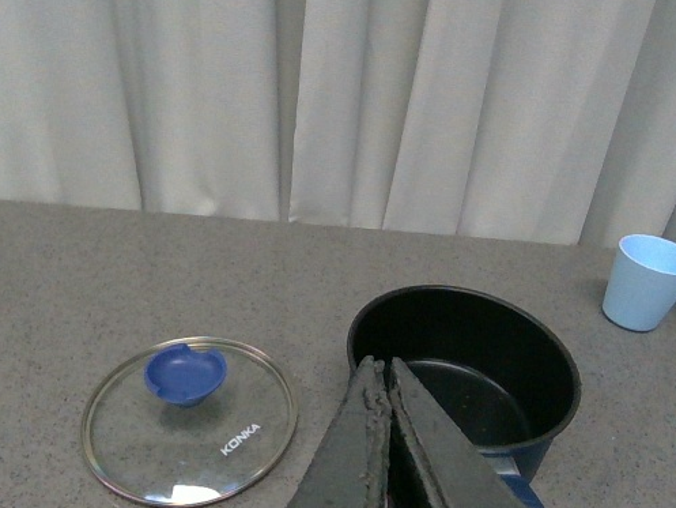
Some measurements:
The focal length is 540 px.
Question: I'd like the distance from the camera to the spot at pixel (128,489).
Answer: From the viewpoint of this photo, the spot at pixel (128,489) is 36.9 cm away.

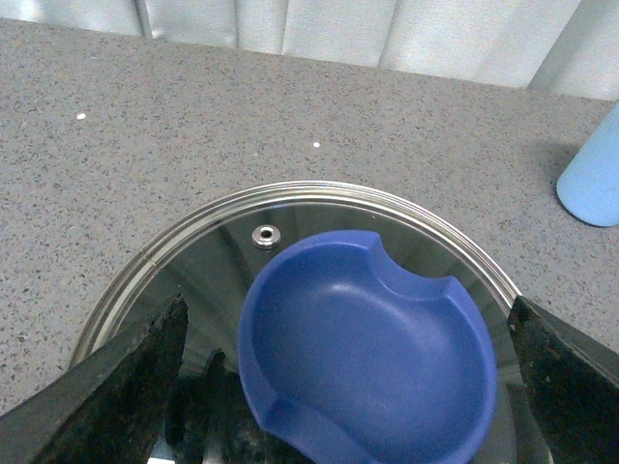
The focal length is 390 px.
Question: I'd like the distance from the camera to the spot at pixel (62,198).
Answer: From the viewpoint of this photo, the spot at pixel (62,198) is 25.2 cm away.

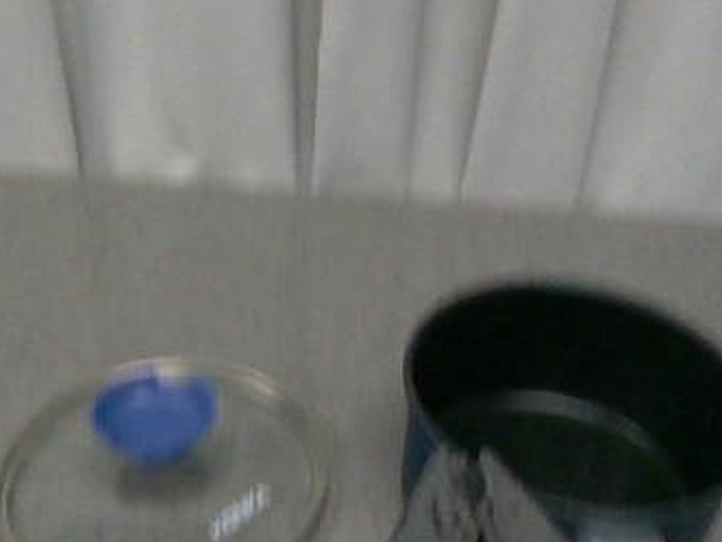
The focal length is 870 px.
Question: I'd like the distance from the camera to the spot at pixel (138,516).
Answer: From the viewpoint of this photo, the spot at pixel (138,516) is 43.0 cm away.

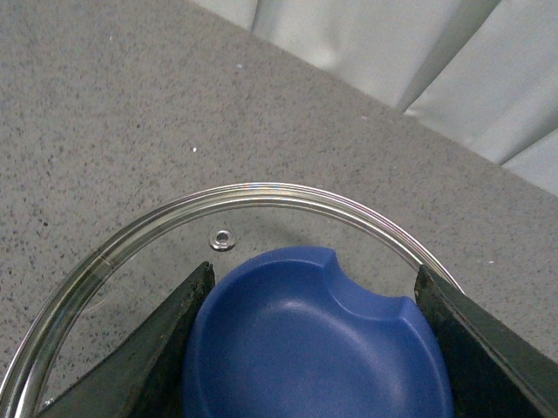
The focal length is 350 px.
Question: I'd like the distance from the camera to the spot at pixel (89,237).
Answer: From the viewpoint of this photo, the spot at pixel (89,237) is 21.1 cm away.

